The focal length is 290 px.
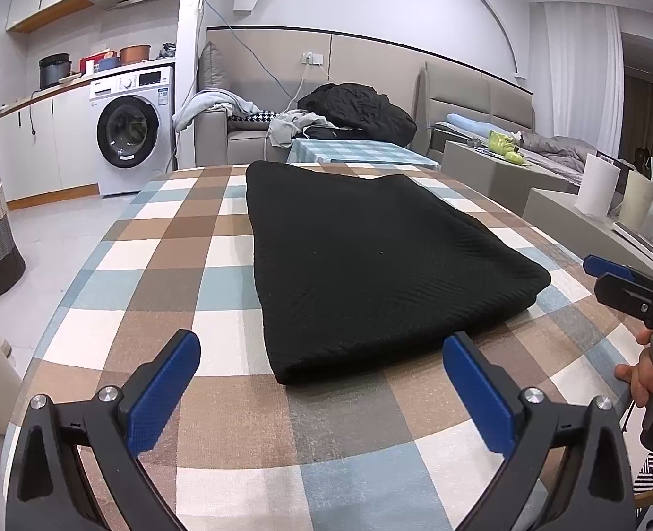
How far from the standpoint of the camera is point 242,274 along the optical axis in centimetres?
27.9

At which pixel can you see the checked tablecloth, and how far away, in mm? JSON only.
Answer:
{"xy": [164, 277], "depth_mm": 260}

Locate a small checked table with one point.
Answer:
(362, 152)

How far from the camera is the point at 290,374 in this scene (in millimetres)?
179

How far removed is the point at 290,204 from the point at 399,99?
114.42 inches

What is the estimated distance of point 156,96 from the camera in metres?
1.494

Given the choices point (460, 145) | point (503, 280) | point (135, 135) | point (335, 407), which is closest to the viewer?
point (335, 407)

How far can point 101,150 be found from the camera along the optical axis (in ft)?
4.841

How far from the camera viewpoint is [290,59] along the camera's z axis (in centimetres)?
215.5

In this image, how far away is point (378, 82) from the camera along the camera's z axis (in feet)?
8.150

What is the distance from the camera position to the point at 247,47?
6.512ft

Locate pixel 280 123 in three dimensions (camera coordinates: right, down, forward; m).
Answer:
(-0.287, -0.888, 1.647)

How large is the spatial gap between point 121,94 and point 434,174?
2.078m

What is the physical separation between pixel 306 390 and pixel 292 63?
2794 mm

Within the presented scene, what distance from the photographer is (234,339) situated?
0.682 feet

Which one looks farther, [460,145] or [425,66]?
[425,66]

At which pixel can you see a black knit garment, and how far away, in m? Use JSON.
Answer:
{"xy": [372, 263], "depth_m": 0.284}

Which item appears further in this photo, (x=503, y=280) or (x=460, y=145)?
(x=460, y=145)

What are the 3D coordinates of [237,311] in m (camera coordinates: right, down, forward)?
(-0.074, 0.039, 0.234)

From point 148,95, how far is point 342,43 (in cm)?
184.5

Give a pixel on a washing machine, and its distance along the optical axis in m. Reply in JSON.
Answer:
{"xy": [133, 133], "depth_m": 1.567}
